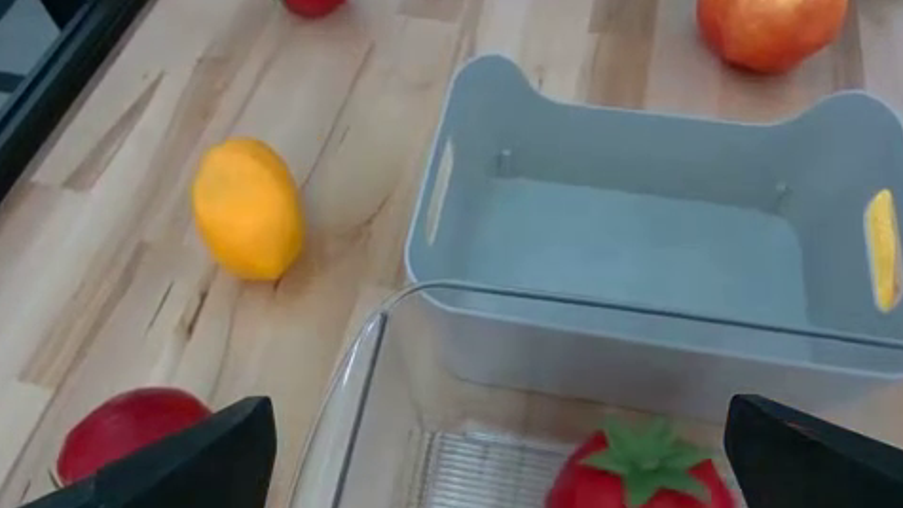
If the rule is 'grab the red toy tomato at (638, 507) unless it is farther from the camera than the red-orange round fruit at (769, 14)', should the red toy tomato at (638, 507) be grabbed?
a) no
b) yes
b
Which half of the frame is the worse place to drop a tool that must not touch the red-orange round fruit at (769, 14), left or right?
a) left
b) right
b
